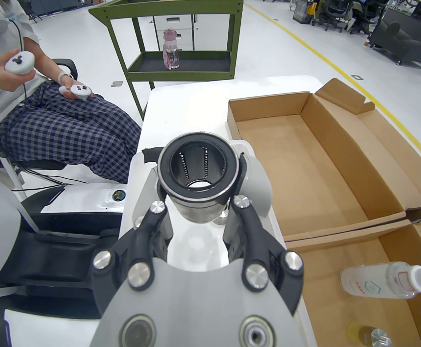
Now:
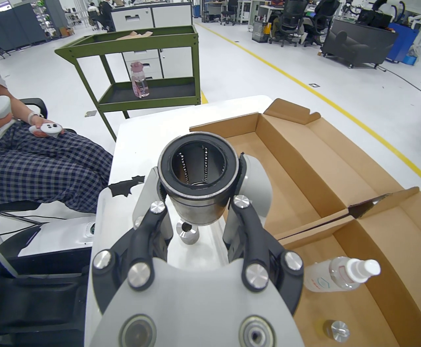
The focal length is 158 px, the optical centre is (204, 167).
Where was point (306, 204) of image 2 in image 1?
[352, 201]
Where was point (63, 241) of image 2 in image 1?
[86, 203]
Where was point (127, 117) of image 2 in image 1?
[152, 88]
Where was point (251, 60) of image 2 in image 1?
[289, 42]
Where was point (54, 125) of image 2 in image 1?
[84, 87]
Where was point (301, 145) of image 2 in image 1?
[356, 135]
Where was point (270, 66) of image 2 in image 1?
[310, 50]
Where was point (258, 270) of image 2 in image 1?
on the gripper
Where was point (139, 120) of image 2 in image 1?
[170, 89]
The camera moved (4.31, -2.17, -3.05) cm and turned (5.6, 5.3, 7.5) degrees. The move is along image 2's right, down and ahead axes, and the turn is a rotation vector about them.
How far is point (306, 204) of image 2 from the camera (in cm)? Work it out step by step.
Match in image 1: (352, 201)
Lens distortion: too large to triangulate
Depth by eye ≈ 32.6 cm
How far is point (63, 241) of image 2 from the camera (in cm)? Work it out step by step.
Match in image 1: (86, 203)
Lens distortion: too large to triangulate
Depth by eye ≈ 54.0 cm
